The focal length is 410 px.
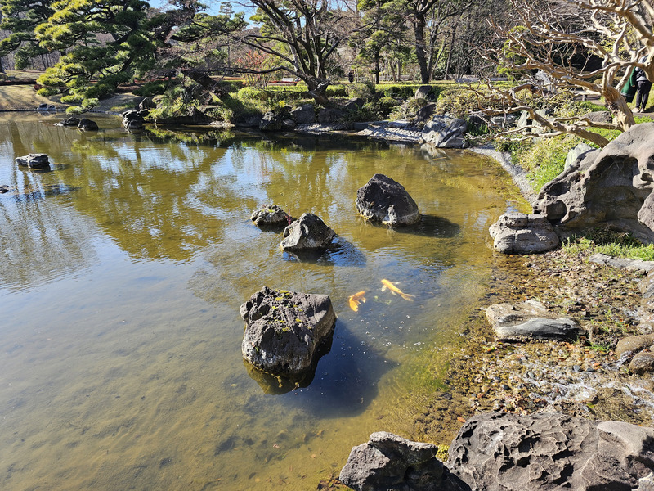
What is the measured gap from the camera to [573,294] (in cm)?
621

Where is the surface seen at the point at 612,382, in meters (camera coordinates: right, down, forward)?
(3.17, 1.52, 4.50)

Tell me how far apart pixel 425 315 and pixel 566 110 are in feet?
37.9

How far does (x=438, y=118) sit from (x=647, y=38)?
43.7 ft

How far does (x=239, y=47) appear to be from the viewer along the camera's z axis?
998 inches

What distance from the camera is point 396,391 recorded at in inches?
188

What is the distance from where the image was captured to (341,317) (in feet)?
20.4

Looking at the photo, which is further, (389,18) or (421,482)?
(389,18)

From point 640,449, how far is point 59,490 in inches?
189

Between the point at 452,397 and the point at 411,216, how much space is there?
558cm

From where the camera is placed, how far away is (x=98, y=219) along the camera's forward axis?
1047cm

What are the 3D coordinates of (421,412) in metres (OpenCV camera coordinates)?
(1.04, 1.83, 4.46)

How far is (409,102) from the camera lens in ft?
78.1

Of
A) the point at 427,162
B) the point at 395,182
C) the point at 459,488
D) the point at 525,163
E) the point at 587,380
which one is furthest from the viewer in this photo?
the point at 427,162

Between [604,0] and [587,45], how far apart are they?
2.23 meters

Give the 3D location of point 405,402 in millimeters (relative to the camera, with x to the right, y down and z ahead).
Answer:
(888, 1781, 4617)

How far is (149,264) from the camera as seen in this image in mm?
8078

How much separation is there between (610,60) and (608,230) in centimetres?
438

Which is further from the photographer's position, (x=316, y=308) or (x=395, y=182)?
(x=395, y=182)

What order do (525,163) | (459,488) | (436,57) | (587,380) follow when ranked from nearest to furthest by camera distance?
(459,488)
(587,380)
(525,163)
(436,57)

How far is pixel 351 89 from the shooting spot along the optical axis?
89.9 ft

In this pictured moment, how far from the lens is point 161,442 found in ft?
13.8

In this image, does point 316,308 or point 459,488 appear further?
point 316,308
